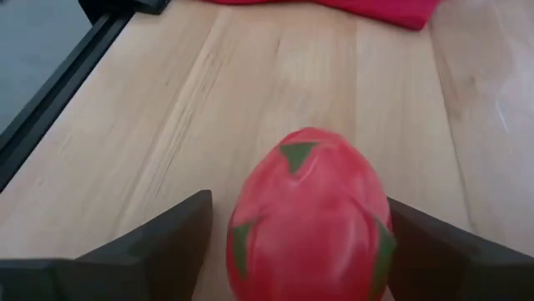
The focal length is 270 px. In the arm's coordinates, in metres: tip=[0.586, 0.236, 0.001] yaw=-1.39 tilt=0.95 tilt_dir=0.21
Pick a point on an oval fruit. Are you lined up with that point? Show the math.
Oval fruit: at (309, 218)
Where the gripper would land, going straight down: (291, 198)
Error right in the image ~ 0.002 m
Error up in the image ~ -0.021 m
Image right, in the arm's axes = (cos(yaw), sin(yaw)) = (cos(-1.39), sin(-1.39)) = (0.180, -0.984)
Image up, in the arm's axes = (-sin(yaw), cos(yaw)) = (0.984, 0.180)
Move = error right * image right + error up * image up = 0.002 * (0.180, -0.984) + (-0.021) * (0.984, 0.180) = (-0.020, -0.006) m
Target = tip + move = (0.586, 0.236) + (-0.020, -0.006) = (0.566, 0.230) m
Distance to move = sqrt((-0.020)**2 + (-0.006)**2) = 0.021 m
Lined up (within 0.02 m)? 0.021 >= 0.02, so no
